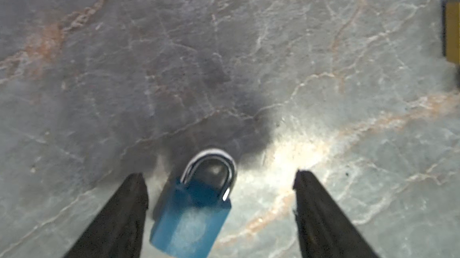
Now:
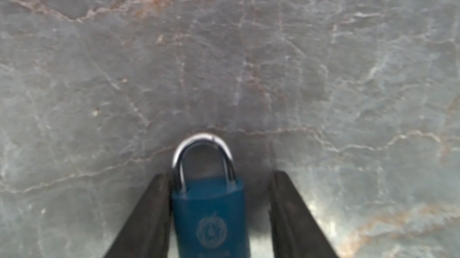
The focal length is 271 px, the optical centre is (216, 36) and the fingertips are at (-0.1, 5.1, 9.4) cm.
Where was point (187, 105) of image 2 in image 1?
[111, 132]
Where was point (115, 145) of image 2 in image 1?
[62, 189]
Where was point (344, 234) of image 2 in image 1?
[282, 180]
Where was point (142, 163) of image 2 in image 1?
[91, 193]
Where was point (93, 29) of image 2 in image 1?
out of view
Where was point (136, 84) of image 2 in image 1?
[59, 132]
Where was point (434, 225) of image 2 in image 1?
[351, 142]
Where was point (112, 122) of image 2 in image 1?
[51, 171]
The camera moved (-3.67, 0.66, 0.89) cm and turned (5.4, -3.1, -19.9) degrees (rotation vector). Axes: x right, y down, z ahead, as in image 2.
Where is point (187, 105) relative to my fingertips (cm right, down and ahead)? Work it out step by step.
Match in image 1: (111, 132)
Lens distortion: small
With the camera's turn undone = (111, 132) rotated by (-5.4, 3.1, 19.9) degrees = (93, 119)
Parallax in x = 93 - 187 = -94 px
Pixels from centre = 93 - 216 = -123 px
Depth = (focal length × move right - pixels from centre × move ahead) / parallax = (271 × (-3.67) - (-123) × 0.89) / (-94) = (-994.57 - (-109.47)) / (-94) = -885.1 / (-94) = 9.4 cm
Right of the camera = (x - centre x) × depth / focal length = (187 - 216) × 9.4 / 271 = -1.0 cm
Down from the camera = (y - centre y) × depth / focal length = (105 - 36) × 9.4 / 271 = 2.4 cm
From the fingertips = (right, down, depth) - fingertips = (-1.0, 2.4, 9.4) - (-0.1, 5.1, 9.4) = (-0.9, -2.7, 0.0) cm
Between the fingers? no
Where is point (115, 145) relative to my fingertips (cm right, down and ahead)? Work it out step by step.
Match in image 1: (62, 189)
Lens distortion: small
With the camera's turn undone = (62, 189) rotated by (-5.4, 3.1, 19.9) degrees = (26, 156)
Parallax in x = 26 - 115 = -89 px
Pixels from centre = 26 - 216 = -190 px
Depth = (focal length × move right - pixels from centre × move ahead) / parallax = (271 × (-3.67) - (-190) × 0.89) / (-89) = (-994.57 - (-169.1)) / (-89) = -825.47 / (-89) = 9.3 cm
Right of the camera ≈ -3.5 cm
Down from the camera ≈ 3.5 cm
From the fingertips = (right, down, depth) - fingertips = (-3.5, 3.5, 9.3) - (-0.1, 5.1, 9.4) = (-3.4, -1.6, -0.1) cm
Between the fingers? maybe
